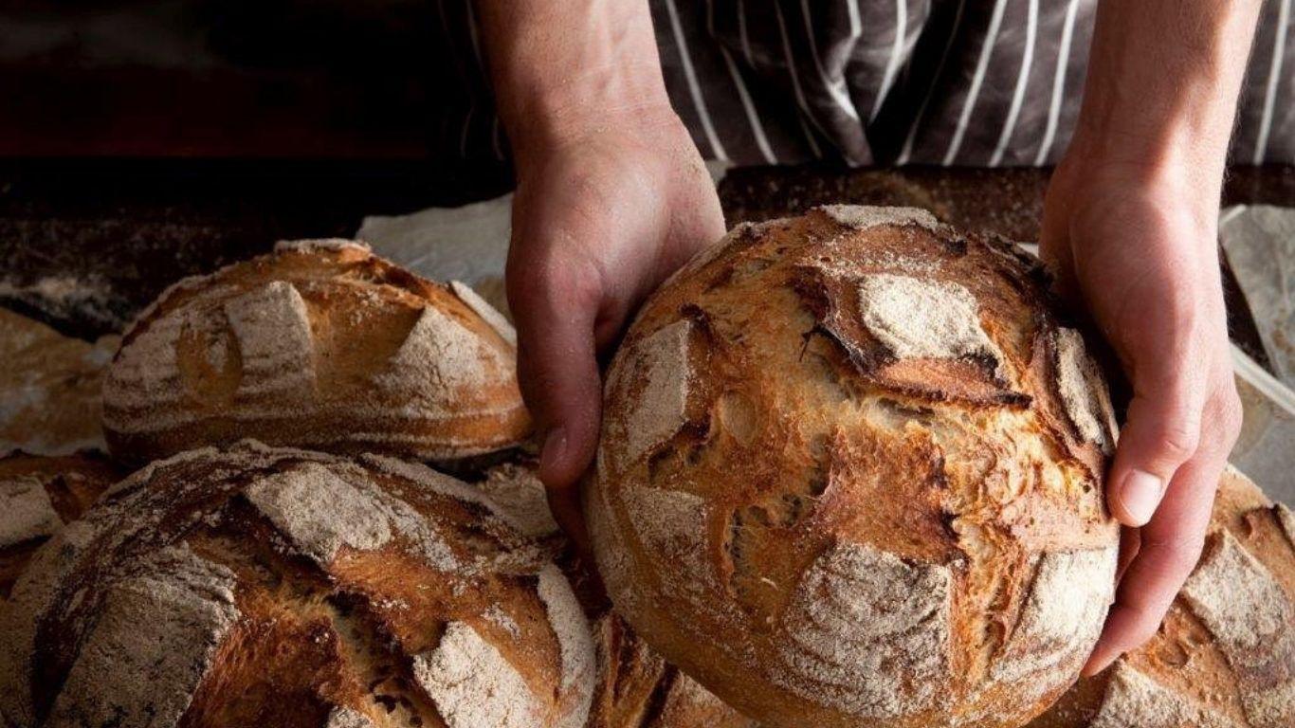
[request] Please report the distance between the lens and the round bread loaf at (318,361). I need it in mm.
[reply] 930
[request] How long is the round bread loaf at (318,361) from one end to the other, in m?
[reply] 0.205
